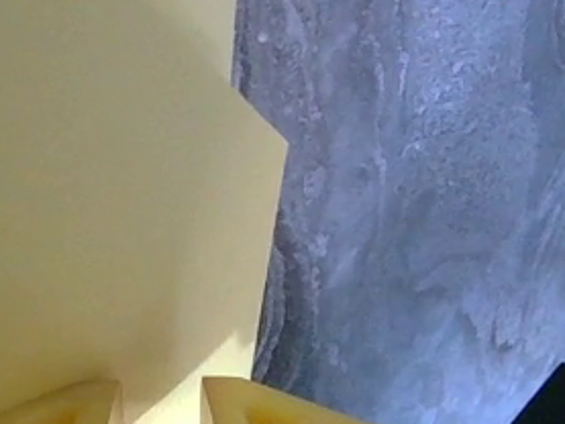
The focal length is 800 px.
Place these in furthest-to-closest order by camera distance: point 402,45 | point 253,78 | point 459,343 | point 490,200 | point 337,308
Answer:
point 459,343
point 490,200
point 337,308
point 402,45
point 253,78

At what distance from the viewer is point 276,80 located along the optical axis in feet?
0.372

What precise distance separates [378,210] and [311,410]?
0.081 meters

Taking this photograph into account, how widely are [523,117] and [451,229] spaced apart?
0.122ft

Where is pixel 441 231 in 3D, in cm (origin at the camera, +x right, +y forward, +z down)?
(3.6, 19.5, 0.4)

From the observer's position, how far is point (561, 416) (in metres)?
0.181

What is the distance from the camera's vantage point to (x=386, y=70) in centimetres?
14.0

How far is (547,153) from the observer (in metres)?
0.243

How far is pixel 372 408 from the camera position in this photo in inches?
8.01

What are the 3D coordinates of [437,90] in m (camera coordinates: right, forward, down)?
(0.030, 0.161, -0.024)

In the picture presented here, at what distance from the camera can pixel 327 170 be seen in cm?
13.7

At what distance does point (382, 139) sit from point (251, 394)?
0.074 metres

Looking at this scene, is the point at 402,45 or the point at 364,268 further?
the point at 364,268

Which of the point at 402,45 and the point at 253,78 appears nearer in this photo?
the point at 253,78

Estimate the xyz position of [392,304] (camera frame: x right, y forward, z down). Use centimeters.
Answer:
(2.4, 18.8, 2.0)

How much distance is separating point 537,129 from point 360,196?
3.72 inches

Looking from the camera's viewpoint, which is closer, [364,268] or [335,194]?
[335,194]

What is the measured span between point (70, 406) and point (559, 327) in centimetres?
31.2

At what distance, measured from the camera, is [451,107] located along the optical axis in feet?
0.558

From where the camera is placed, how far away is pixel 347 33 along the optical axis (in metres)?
0.125

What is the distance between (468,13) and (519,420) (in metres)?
0.092

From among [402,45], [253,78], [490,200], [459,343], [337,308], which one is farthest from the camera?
[459,343]

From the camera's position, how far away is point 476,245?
0.222 metres
